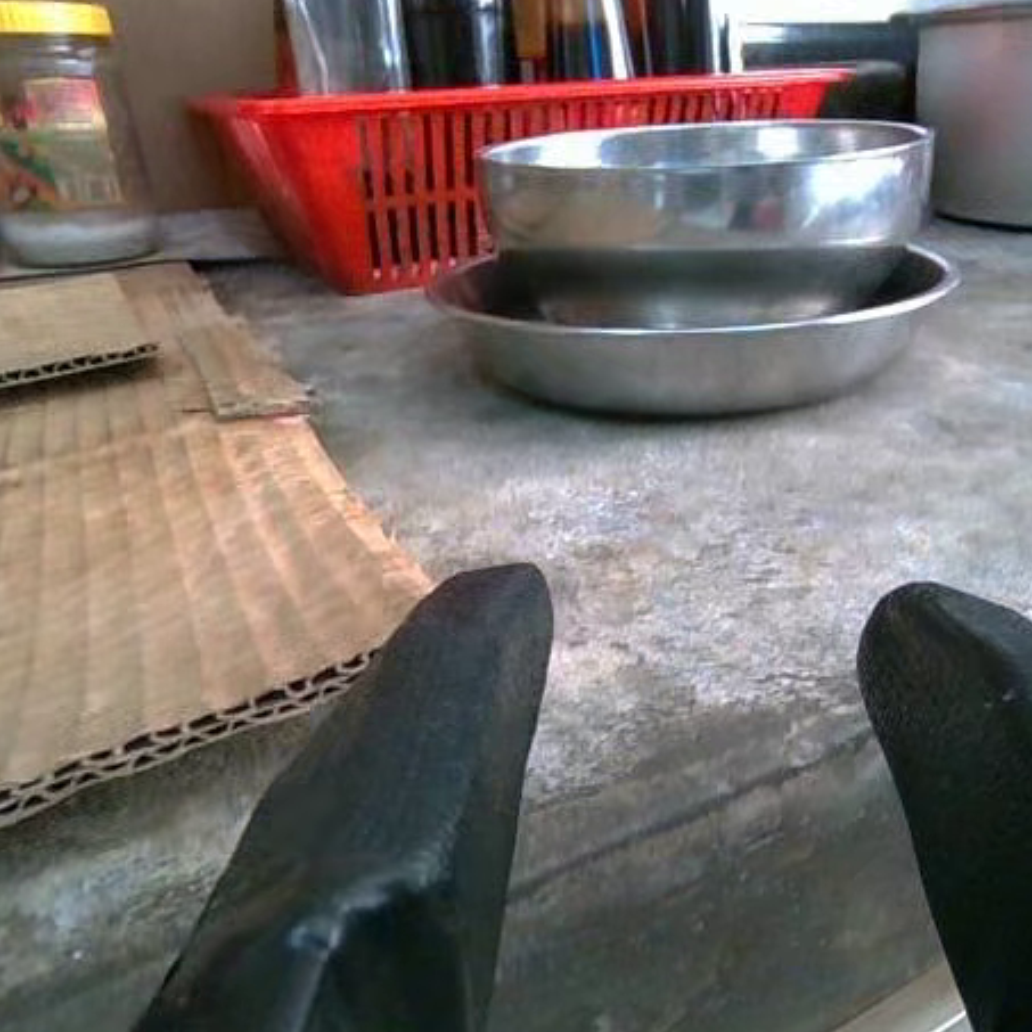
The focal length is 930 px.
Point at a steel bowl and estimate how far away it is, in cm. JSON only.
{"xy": [725, 222], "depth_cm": 24.5}
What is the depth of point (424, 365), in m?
0.316
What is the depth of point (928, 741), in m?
0.087
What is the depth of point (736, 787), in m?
0.135
